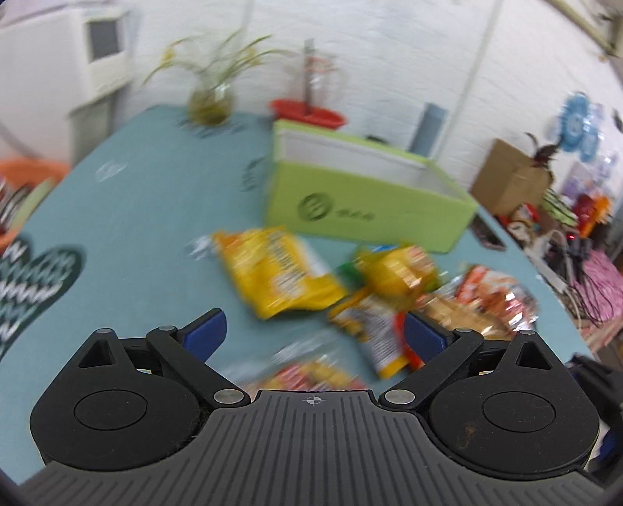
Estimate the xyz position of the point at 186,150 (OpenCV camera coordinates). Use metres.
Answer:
(-0.232, -0.167, 0.459)

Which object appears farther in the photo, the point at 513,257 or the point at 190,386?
the point at 513,257

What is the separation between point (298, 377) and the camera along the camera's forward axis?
18.4 centimetres

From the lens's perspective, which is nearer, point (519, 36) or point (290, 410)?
point (290, 410)

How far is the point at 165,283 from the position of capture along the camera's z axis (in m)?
0.241

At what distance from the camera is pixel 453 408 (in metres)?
0.053

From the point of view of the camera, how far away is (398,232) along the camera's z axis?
0.374 metres

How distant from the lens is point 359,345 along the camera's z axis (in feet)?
0.816

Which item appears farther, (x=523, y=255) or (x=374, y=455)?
(x=523, y=255)

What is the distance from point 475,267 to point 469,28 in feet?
2.616

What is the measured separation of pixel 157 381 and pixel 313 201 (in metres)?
0.281

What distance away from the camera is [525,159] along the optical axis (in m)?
0.755

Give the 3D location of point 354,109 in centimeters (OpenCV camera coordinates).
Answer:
(10.4, -37.8, 75.0)

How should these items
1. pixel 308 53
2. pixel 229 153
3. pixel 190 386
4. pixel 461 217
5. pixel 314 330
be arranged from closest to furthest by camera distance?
1. pixel 190 386
2. pixel 314 330
3. pixel 461 217
4. pixel 229 153
5. pixel 308 53

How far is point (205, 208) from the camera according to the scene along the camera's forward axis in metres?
0.343

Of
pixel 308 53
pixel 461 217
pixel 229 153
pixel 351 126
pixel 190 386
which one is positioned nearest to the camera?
pixel 190 386

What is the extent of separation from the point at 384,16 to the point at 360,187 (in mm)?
611

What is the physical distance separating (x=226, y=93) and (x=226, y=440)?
65.5 centimetres

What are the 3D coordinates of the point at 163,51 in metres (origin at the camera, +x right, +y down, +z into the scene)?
(-0.389, -0.488, 0.533)

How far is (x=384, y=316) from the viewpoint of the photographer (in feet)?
0.812

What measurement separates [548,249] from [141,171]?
3.517 ft

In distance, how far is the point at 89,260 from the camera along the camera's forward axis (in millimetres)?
230

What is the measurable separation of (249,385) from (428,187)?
0.425 meters
